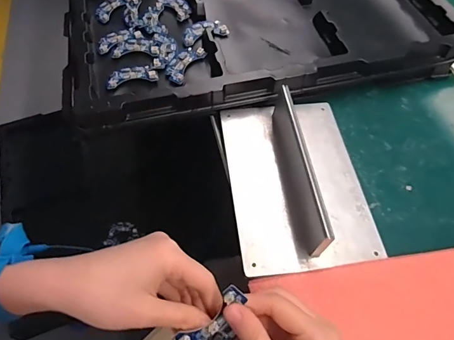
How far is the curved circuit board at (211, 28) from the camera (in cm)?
51.6
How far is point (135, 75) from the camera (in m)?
0.47
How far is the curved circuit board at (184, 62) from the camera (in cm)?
48.0
